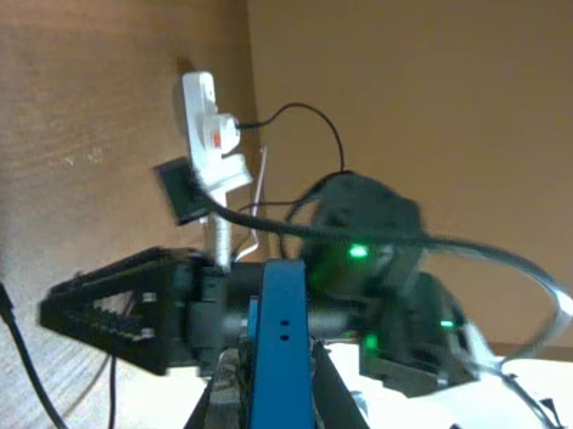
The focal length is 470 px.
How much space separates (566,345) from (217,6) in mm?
1001

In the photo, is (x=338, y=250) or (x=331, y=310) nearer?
(x=338, y=250)

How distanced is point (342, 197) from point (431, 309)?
112 mm

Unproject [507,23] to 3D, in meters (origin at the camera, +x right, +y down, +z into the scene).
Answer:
(0.413, -0.357, 0.863)

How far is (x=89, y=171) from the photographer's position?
0.400m

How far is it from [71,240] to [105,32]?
198 millimetres

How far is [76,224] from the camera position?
380mm

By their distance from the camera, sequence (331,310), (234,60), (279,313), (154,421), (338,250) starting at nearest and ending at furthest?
(279,313) < (338,250) < (331,310) < (154,421) < (234,60)

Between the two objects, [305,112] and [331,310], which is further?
[305,112]

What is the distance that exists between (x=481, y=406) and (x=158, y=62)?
18.76 inches

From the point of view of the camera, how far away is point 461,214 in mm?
984

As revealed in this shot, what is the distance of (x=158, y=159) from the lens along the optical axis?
1.748 feet

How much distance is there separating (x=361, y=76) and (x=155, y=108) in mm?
544

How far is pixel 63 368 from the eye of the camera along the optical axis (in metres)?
0.362

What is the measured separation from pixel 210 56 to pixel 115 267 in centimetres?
49.3

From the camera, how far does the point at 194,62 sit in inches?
25.50

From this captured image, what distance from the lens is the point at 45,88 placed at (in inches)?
13.62

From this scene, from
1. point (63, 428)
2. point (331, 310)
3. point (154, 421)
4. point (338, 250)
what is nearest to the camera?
point (338, 250)

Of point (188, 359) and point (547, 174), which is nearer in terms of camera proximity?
point (188, 359)

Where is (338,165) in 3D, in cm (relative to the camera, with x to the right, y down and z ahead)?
(11.2, -10.7, 101.7)

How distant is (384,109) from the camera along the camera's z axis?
0.957 m

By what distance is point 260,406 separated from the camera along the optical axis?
76mm

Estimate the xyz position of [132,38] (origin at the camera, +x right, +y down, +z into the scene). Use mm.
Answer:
(-160, -184, 478)
